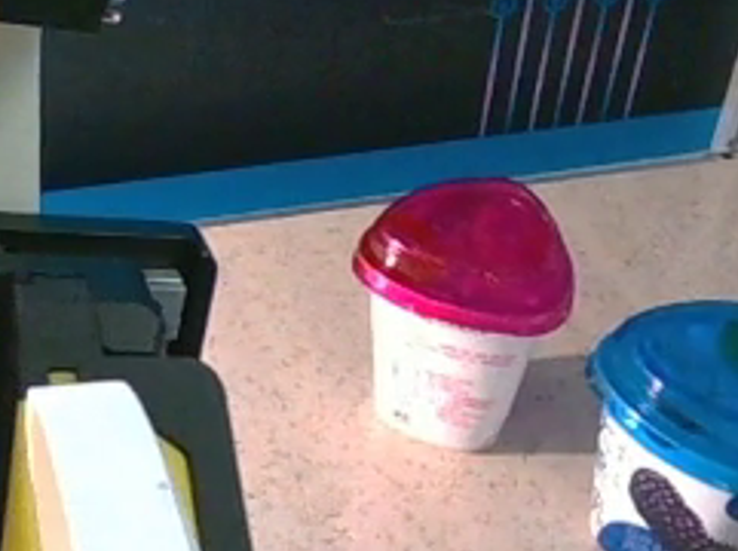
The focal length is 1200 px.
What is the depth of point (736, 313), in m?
0.499
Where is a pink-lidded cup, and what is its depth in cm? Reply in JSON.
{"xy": [466, 264], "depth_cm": 53.5}
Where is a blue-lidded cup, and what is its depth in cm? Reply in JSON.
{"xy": [718, 390], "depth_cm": 47.5}
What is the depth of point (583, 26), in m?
0.801
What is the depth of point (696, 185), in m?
0.778
